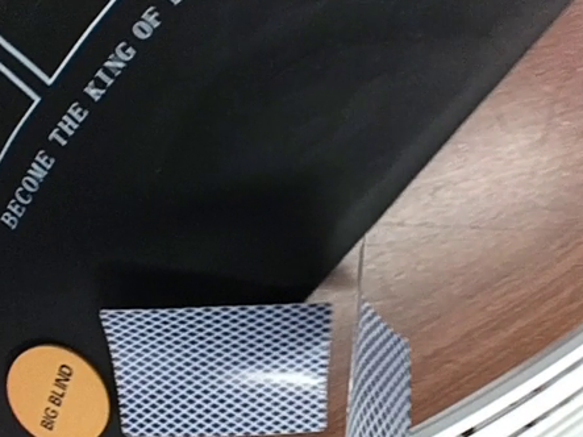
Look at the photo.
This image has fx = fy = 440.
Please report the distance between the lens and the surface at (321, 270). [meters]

about 0.170 m

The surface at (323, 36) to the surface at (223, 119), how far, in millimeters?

about 47 mm

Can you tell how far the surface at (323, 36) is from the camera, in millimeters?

about 151 mm

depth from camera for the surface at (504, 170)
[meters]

about 0.185 m

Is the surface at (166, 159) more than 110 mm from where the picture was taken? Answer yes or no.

yes

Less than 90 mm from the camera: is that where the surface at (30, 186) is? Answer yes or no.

no

